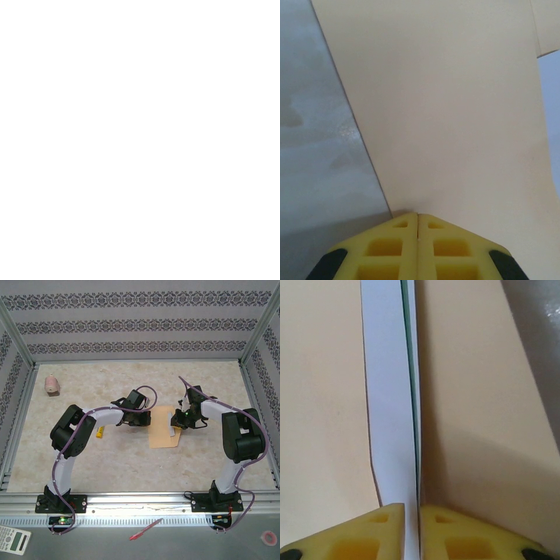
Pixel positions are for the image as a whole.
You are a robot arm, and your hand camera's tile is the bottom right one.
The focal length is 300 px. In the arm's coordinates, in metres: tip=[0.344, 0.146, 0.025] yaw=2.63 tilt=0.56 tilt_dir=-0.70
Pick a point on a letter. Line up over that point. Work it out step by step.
Letter: at (389, 371)
Going straight down, the gripper lands at: (426, 500)
Error right in the image ≈ -0.012 m
Error up in the image ≈ 0.045 m
Image right, in the arm's axes = (cos(yaw), sin(yaw)) = (cos(2.63), sin(2.63)) = (-0.872, 0.490)
Image up, in the arm's axes = (-sin(yaw), cos(yaw)) = (-0.490, -0.872)
Move = error right · image right + error up · image up = -0.012 · (-0.872, 0.490) + 0.045 · (-0.490, -0.872) = (-0.012, -0.045) m
Goal = tip + move = (0.344, 0.146) + (-0.012, -0.045) = (0.332, 0.101) m
Length of the move = √((-0.012)² + (-0.045)²) = 0.047 m
Lined up to begin with (within 0.02 m)? 0.047 ≥ 0.02, so no
